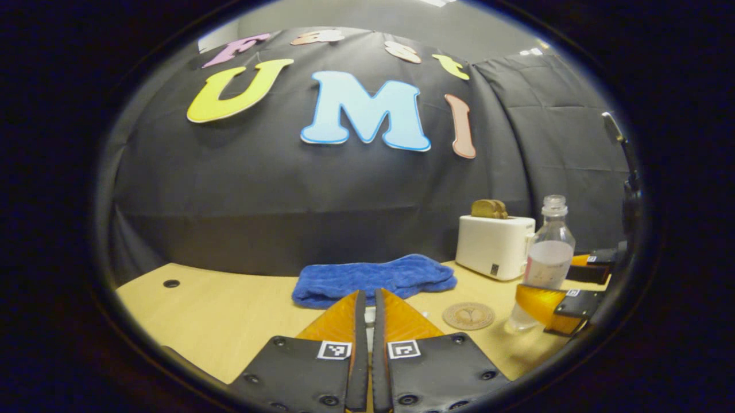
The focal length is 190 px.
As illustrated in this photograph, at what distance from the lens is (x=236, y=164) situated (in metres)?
0.370

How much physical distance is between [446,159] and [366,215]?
1.115 feet

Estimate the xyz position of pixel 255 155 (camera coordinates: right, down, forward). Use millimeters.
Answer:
(-285, -160, 385)

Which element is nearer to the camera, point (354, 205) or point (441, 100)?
point (354, 205)

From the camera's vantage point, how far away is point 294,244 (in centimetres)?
42.7

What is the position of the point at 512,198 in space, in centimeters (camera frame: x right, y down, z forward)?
(61.2, -6.2, 59.5)

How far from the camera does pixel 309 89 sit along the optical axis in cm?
41.3

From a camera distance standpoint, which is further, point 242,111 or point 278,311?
point 242,111

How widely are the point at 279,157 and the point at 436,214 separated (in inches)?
18.90

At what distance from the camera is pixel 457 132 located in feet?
1.862

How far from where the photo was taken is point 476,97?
0.607 meters

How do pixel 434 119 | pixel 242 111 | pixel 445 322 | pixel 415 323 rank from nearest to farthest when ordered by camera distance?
pixel 415 323 < pixel 445 322 < pixel 242 111 < pixel 434 119

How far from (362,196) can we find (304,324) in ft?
1.171

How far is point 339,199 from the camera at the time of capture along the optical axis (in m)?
0.451

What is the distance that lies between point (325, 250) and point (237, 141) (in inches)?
16.26

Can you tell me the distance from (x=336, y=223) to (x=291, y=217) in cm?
11.3

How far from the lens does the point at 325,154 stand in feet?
1.428

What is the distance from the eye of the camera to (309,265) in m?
0.436

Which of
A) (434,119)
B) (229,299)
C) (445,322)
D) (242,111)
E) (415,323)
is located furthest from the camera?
(434,119)

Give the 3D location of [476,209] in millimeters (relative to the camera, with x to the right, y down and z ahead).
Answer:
(308, -6, 450)

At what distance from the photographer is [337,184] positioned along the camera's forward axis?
44.8 centimetres

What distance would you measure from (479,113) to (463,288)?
2.639 feet

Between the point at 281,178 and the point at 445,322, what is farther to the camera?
the point at 281,178
